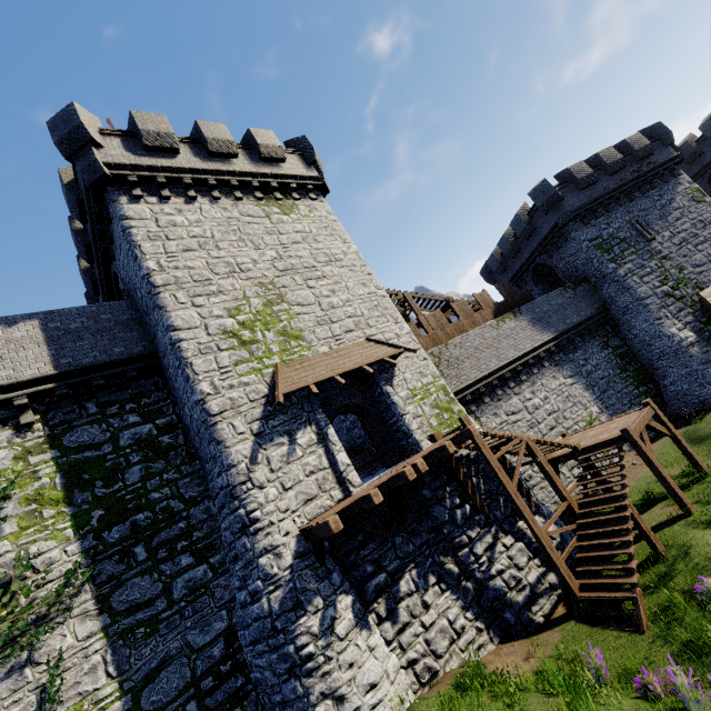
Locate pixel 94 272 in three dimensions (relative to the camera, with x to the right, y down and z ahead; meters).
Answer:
(-13.49, -4.29, 18.41)

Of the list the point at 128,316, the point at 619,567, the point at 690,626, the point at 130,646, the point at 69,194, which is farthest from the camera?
the point at 69,194

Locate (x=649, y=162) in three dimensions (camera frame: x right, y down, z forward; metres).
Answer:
(20.33, -13.33, 24.59)

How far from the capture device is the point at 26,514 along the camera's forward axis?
392 inches

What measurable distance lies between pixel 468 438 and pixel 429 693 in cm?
664

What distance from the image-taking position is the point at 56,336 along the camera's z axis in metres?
12.1

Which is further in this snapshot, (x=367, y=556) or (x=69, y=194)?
(x=69, y=194)

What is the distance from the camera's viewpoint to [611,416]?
2056 cm

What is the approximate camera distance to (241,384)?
37.7ft

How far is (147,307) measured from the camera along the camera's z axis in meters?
12.6

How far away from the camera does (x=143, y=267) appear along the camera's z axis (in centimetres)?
1220

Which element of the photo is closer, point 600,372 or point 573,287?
point 600,372

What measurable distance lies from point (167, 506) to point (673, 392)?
2703 cm

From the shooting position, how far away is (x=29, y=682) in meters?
8.51

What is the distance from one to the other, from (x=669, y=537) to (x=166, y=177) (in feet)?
72.1

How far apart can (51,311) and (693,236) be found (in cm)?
3515

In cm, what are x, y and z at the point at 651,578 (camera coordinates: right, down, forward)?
(855, 643, 1027)

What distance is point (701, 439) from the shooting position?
677 inches

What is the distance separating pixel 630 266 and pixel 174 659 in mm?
29468

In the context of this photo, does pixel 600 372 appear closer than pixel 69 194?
No

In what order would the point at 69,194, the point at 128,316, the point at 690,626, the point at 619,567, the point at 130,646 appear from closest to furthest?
the point at 690,626, the point at 130,646, the point at 619,567, the point at 128,316, the point at 69,194

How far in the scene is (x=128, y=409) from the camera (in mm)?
12414

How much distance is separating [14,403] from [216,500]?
22.6 ft
